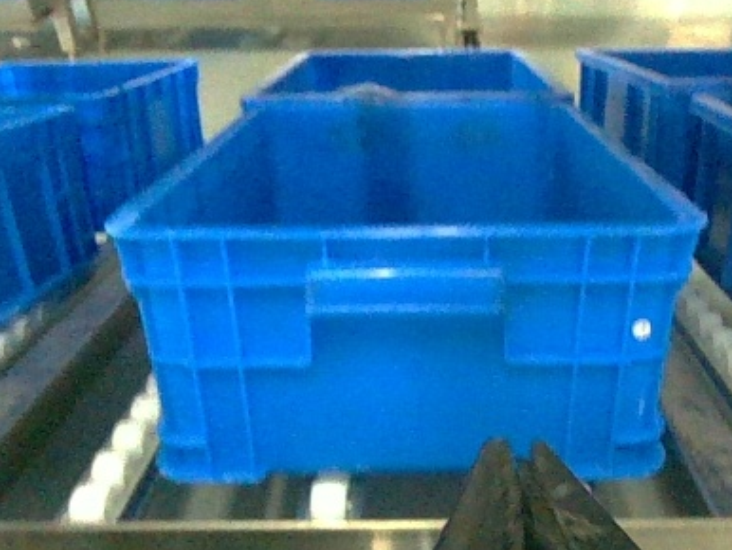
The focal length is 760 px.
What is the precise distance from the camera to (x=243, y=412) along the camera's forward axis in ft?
1.39

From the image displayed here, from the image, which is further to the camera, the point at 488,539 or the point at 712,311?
the point at 712,311

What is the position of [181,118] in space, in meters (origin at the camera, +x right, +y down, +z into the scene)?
(-0.271, -0.231, 1.166)

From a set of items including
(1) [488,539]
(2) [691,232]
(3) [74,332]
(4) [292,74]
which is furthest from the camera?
(4) [292,74]

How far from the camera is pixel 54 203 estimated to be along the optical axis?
790mm

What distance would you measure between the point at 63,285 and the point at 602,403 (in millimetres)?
591

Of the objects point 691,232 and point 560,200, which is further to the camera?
point 560,200

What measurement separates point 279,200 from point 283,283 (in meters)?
0.42

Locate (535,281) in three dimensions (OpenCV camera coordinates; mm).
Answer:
(87, 3, 382)

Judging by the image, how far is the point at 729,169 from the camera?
0.69 m

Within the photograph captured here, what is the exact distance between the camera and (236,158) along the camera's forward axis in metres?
0.67

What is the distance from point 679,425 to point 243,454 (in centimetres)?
26.5

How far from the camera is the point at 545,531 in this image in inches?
3.00

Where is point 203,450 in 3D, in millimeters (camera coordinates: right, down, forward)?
(-93, 102, 440)

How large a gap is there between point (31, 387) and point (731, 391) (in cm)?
49.8

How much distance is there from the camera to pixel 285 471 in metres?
0.44

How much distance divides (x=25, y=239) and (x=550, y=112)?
521 mm

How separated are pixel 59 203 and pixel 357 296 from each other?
1.742ft

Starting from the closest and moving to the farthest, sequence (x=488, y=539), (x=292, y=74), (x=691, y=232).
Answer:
(x=488, y=539)
(x=691, y=232)
(x=292, y=74)

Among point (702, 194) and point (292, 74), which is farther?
point (292, 74)

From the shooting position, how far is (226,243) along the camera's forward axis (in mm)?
385

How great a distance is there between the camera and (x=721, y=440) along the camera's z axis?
44.9 cm

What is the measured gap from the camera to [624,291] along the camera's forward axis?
387mm
